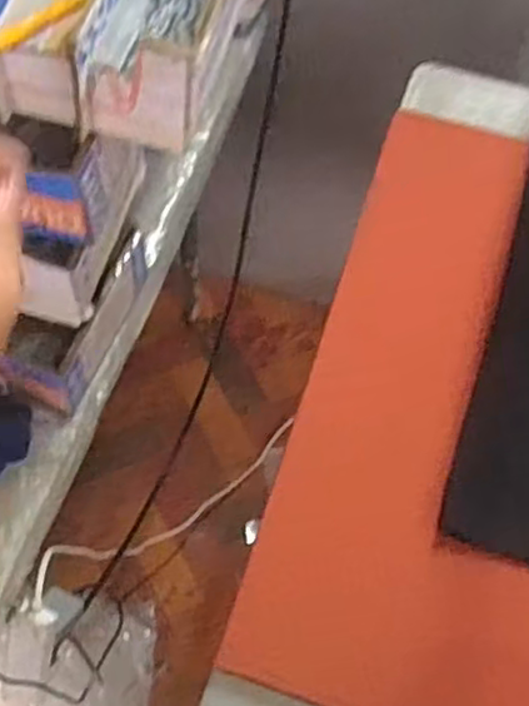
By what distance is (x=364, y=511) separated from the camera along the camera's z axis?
53.6cm

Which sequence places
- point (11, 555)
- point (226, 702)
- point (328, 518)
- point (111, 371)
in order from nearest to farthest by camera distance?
point (226, 702) < point (328, 518) < point (11, 555) < point (111, 371)

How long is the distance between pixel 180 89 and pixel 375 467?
0.867ft

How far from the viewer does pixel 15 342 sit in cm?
68.1

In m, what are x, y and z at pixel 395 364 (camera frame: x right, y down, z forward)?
(0.088, 0.010, 0.564)

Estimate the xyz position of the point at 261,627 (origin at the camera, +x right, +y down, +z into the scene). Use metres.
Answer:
(-0.001, 0.177, 0.501)

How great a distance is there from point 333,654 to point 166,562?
931 mm

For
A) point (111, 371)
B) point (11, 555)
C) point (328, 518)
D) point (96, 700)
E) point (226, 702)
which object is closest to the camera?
point (226, 702)

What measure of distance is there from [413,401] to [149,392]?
1024 millimetres

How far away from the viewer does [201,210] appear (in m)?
1.329

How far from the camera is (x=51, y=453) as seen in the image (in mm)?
670

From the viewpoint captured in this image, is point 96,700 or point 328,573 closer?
point 328,573

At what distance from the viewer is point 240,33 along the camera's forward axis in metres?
0.904

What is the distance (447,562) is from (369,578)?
0.172ft

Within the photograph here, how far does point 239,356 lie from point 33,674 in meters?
1.003

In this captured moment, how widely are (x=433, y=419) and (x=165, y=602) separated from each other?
3.100 ft

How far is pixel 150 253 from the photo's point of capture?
2.551ft

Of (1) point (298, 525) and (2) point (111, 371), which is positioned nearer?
(1) point (298, 525)

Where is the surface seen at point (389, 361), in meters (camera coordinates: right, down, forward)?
(0.084, 0.007, 0.564)

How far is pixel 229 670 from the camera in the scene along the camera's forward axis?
0.488m

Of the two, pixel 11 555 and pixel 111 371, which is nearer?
pixel 11 555

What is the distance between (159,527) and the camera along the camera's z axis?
4.613 feet

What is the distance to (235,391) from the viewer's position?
1.640m
